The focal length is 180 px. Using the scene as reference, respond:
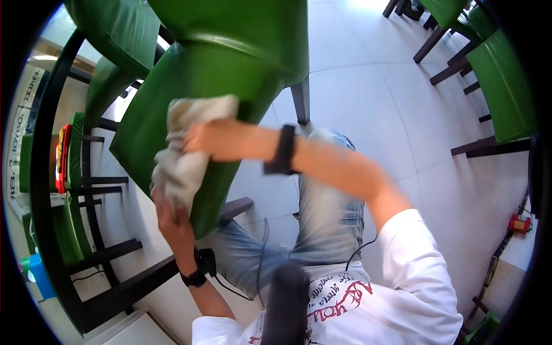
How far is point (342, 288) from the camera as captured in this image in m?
0.23

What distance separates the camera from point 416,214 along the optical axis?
19.2 cm

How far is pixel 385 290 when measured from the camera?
16.3 cm

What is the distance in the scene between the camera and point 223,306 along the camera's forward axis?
0.31 m

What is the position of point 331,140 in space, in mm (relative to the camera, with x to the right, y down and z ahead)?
(142, -81, 403)

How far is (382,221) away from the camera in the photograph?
0.23 metres

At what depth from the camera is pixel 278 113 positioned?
2.436 feet

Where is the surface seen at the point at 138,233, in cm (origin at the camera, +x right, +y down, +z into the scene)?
(-93.3, 41.1, 92.0)

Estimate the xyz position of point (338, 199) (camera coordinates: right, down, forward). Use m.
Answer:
(0.152, 0.058, 0.385)

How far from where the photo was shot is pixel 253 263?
1.488 ft

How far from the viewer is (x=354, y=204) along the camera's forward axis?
386 millimetres

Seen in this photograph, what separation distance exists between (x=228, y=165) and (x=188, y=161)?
0.09 metres

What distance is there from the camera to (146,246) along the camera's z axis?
3.022ft
